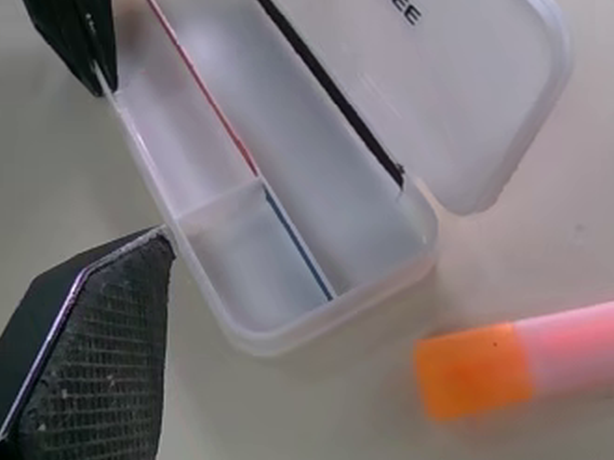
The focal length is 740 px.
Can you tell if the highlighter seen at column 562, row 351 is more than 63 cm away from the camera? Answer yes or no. No
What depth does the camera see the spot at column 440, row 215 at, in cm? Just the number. 29.0
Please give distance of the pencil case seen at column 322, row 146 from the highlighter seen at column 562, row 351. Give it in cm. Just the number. 12.4
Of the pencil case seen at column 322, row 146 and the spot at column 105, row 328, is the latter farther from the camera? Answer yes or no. No
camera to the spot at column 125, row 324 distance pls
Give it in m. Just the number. 0.087
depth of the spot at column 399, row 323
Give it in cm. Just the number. 26.8
